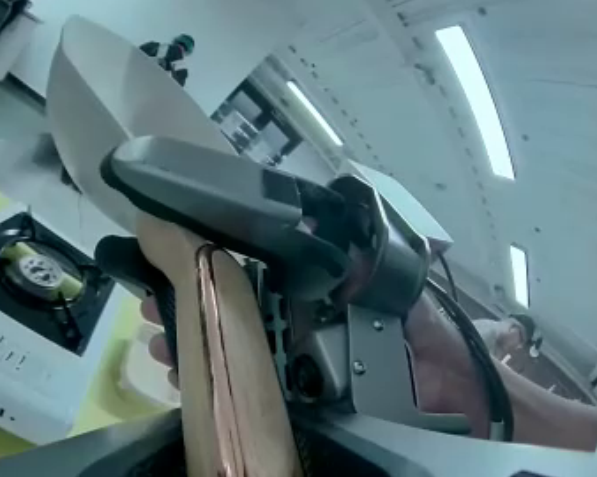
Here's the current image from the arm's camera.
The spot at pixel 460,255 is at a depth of 435.0 centimetres.
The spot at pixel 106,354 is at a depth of 35.7 centimetres.
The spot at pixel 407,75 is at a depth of 248.8 centimetres.
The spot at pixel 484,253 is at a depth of 369.0 centimetres.
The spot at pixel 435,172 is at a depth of 340.2 centimetres.
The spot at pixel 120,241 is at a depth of 13.2 centimetres.
